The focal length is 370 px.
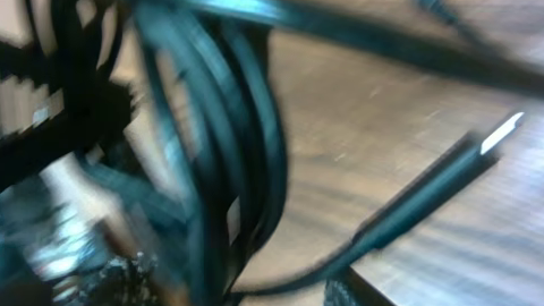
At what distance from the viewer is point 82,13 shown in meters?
0.119

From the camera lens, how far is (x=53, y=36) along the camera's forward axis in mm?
115

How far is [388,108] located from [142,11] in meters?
0.138

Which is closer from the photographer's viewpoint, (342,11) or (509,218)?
(509,218)

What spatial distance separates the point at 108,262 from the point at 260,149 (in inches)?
14.63

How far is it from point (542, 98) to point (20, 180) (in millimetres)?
194

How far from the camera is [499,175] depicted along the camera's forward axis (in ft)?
0.548

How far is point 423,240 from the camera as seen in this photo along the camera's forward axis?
0.621 feet

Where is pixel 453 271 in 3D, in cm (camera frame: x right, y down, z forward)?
(8.3, 5.5, 18.0)

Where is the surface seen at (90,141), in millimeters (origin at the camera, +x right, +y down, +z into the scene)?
(-63, -4, 122)

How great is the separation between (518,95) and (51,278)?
377 millimetres

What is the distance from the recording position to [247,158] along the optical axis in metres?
0.110

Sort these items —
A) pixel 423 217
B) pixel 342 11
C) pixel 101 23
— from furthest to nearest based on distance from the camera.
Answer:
pixel 342 11, pixel 423 217, pixel 101 23

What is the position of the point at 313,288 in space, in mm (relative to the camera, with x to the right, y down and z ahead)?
(25, 85, 236)

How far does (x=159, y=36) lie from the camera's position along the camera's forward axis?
0.109m

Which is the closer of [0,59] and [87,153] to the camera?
[0,59]

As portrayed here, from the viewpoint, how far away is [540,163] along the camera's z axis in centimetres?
15.7

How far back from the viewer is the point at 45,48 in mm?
112

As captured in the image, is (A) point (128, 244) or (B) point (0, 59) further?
(A) point (128, 244)

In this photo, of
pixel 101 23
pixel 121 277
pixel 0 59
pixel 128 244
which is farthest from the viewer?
pixel 128 244

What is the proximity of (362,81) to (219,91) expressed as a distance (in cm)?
12.8

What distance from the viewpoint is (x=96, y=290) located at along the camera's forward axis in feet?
0.229

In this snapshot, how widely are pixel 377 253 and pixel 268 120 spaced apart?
0.418ft
